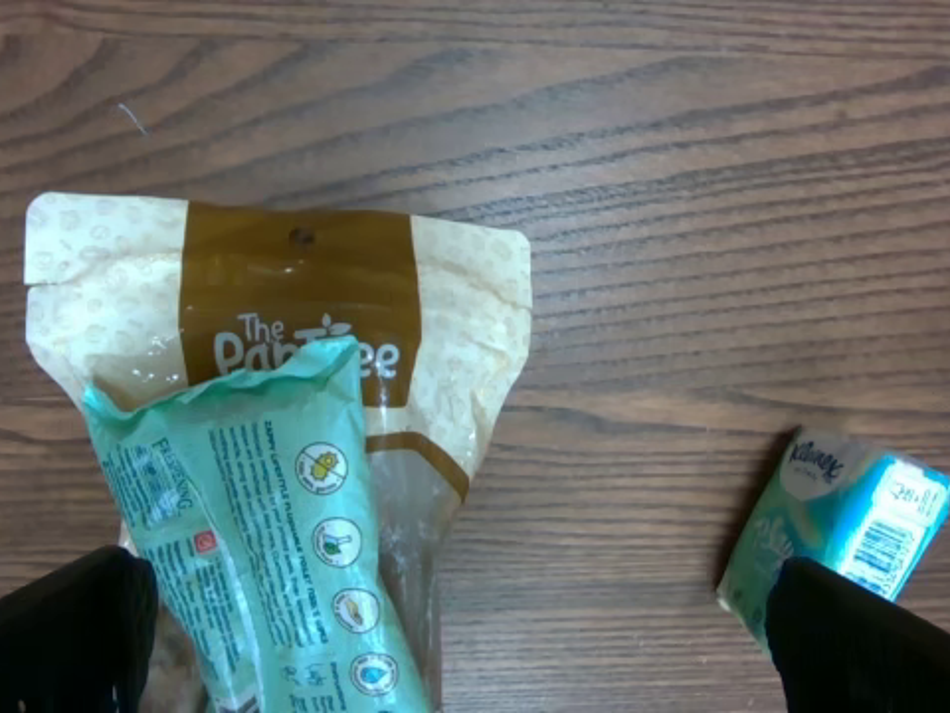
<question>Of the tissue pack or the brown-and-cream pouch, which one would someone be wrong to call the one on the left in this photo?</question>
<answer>The tissue pack</answer>
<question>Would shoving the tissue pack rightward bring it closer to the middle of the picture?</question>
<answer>No</answer>
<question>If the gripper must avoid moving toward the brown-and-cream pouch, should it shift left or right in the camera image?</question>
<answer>Right</answer>
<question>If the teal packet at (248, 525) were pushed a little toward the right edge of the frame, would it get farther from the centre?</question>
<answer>No</answer>
